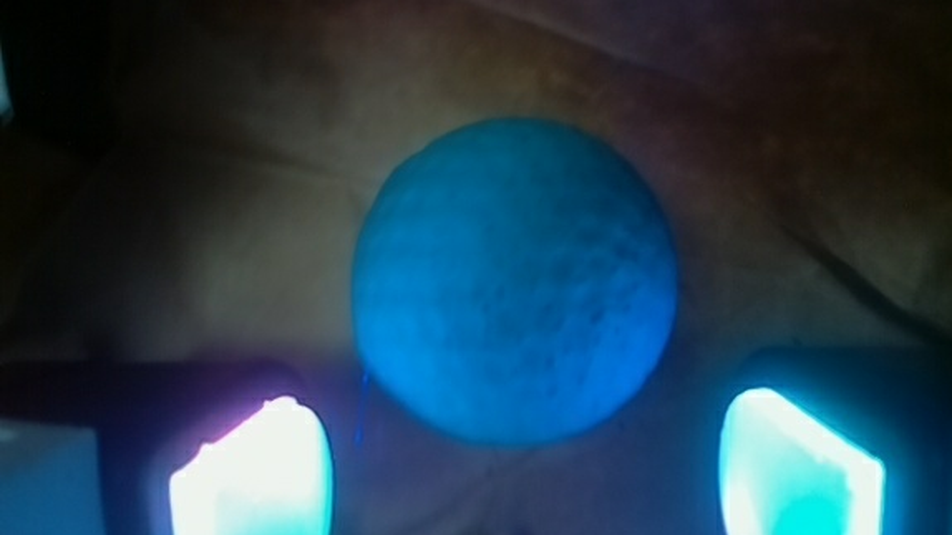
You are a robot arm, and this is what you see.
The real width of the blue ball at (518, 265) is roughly 4 centimetres.
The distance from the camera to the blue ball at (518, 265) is 6 centimetres.
